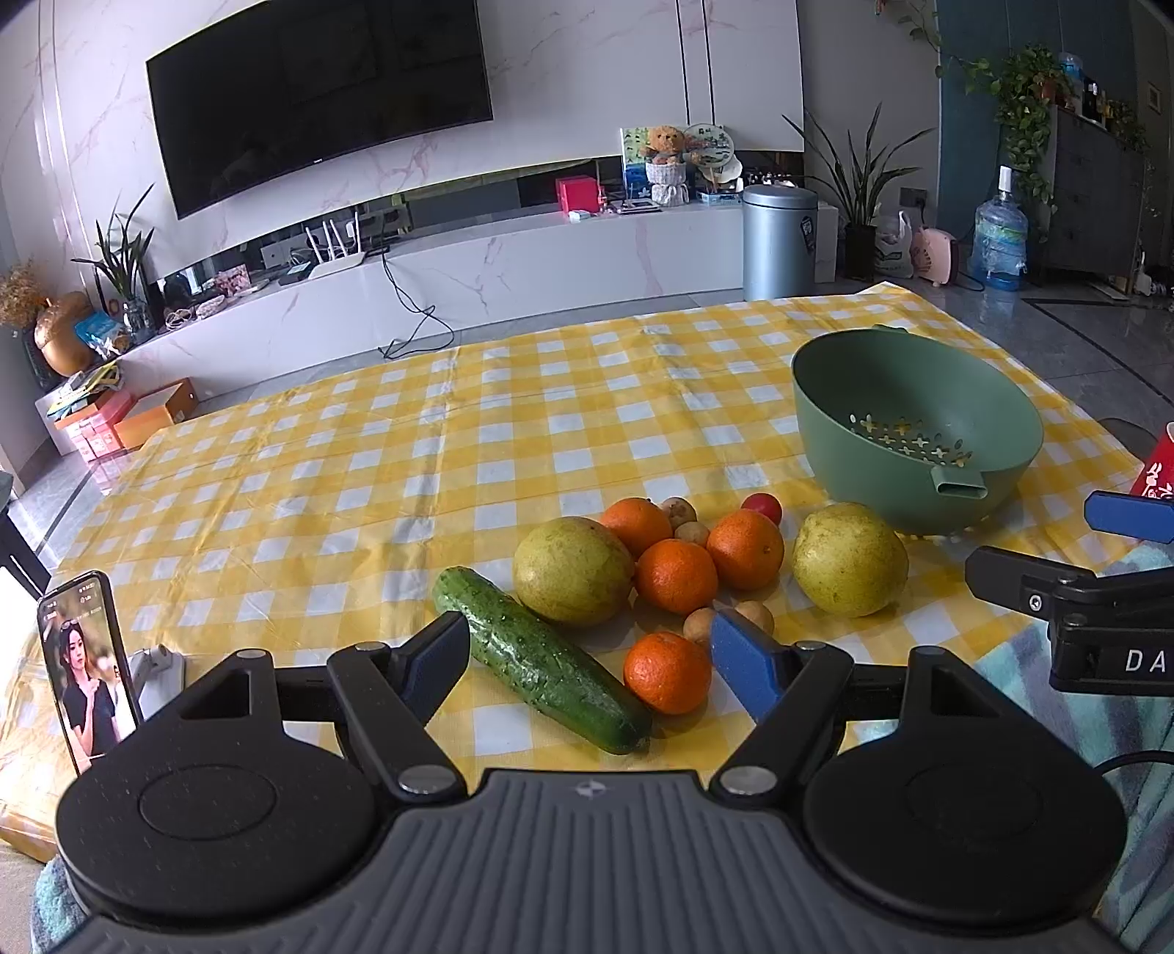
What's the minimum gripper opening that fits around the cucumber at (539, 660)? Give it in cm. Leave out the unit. 3.7
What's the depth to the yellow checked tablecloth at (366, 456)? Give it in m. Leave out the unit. 0.480
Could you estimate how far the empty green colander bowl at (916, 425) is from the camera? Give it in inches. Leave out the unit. 16.3
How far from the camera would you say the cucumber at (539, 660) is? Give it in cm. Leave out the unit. 25.6
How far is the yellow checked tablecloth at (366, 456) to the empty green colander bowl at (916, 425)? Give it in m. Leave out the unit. 0.497
